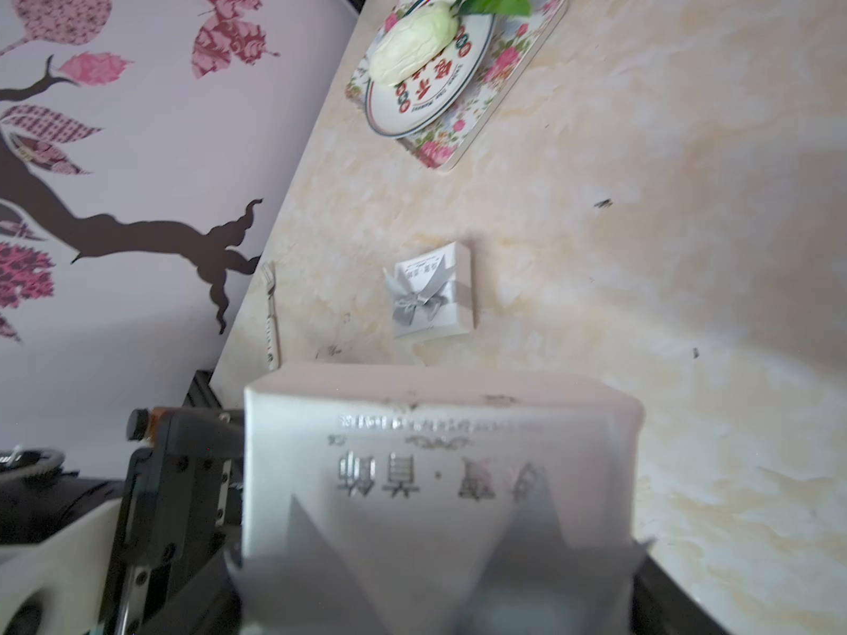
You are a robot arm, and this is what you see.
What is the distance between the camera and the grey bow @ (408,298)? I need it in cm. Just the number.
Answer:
33.0
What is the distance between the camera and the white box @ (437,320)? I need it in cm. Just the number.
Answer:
30.7
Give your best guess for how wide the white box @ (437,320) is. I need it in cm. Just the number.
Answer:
7.3
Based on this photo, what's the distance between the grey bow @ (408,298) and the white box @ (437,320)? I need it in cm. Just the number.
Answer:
3.9
